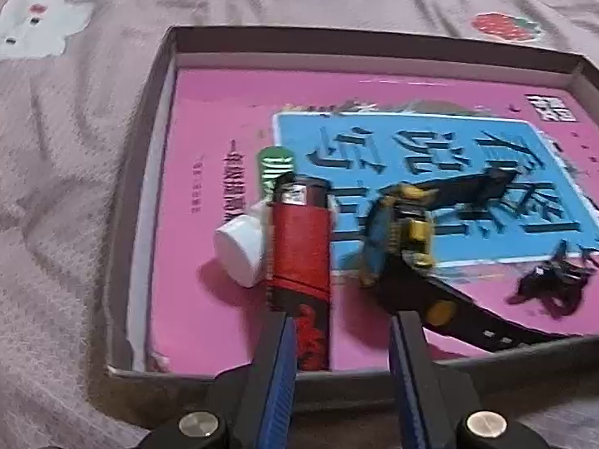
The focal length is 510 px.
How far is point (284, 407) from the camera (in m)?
0.095
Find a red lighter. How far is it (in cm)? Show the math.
Position in the image: (301, 255)
Opposite edges: (267, 271), (331, 273)
Size in the image = sqrt((331 - 267)**2 + (273 - 271)**2) = 64 px
Actual size ~ 2.2 cm
Depth = focal length * actual size / size in the image = 510 * 2.2 / 64 = 17.5 cm
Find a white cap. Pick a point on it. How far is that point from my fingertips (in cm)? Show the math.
Where the fingertips would meet: at (346, 328), depth ~ 13.1 cm
White cap: at (241, 251), depth ~ 18.2 cm
Forward = object depth - fingertip depth = 18.2 - 13.1 = 5.1 cm
Right of the fingertips ~ -3.8 cm
Down from the fingertips ~ -1.5 cm
Straight-line distance = sqrt(forward**2 + right**2 + down**2) = sqrt(5.1**2 + (-3.8)**2 + (-1.5)**2) = 6.5 cm
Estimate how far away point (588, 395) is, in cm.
18.7
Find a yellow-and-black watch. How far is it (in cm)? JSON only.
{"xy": [403, 247], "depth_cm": 17.4}
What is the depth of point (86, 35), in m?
0.315
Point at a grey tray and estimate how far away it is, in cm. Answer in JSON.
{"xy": [378, 45], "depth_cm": 32.1}
